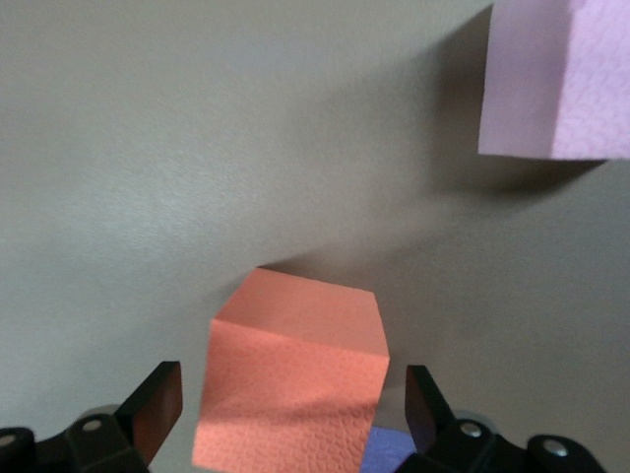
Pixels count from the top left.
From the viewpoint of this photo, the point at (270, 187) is 0.174 meters away.
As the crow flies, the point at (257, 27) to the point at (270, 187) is 0.067 meters.
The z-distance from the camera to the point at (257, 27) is 0.159 meters.
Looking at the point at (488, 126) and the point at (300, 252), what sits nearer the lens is the point at (488, 126).
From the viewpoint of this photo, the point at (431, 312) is 0.183 meters away.
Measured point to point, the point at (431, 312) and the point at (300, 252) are 0.069 meters apart.
